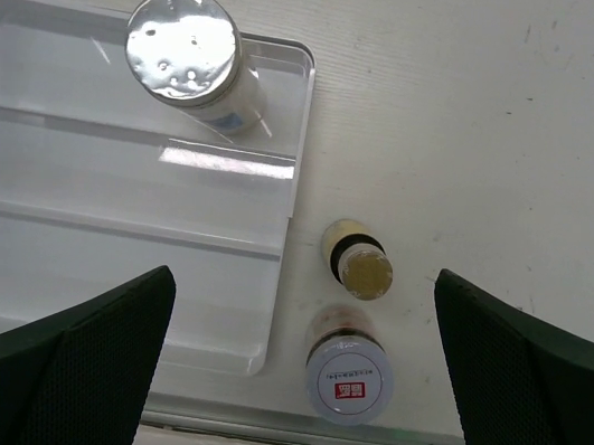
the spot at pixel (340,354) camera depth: 29 centimetres
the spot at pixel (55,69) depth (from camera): 37 centimetres
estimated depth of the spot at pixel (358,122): 38 centimetres
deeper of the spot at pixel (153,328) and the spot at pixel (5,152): the spot at pixel (5,152)
